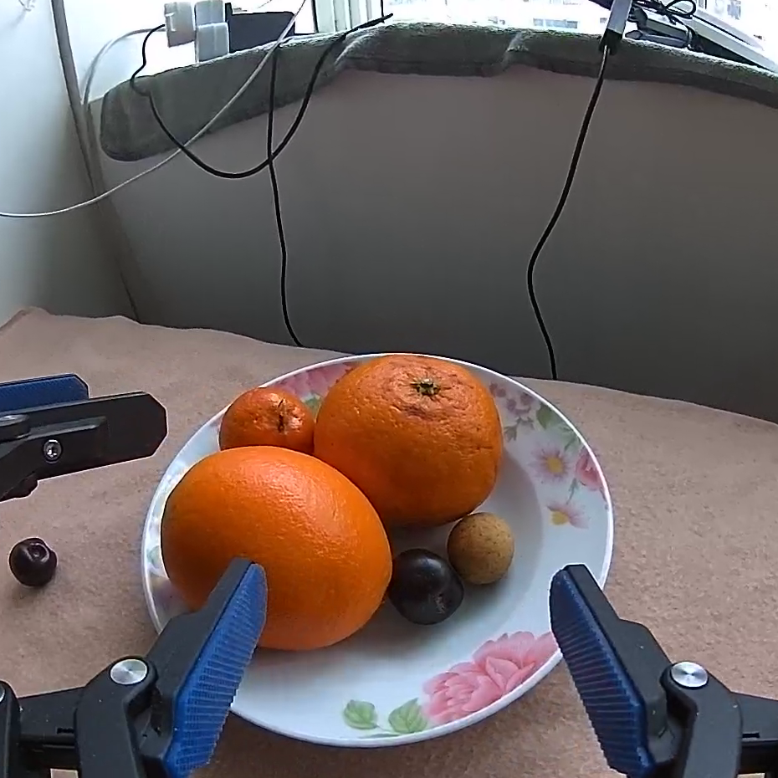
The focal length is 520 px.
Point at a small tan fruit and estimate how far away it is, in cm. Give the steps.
Position in the image: (482, 550)
Edge pixels: (480, 513), (480, 585)
Apparent size = 585 − 513 = 72 px
True size ≈ 2.6 cm
Distance = focal length × true size ÷ apparent size = 520 × 2.6 ÷ 72 = 18.8 cm
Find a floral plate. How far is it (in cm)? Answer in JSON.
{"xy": [398, 682], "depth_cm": 15.0}
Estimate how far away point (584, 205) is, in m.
0.327
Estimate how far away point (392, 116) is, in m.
0.327
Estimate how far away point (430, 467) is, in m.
0.175
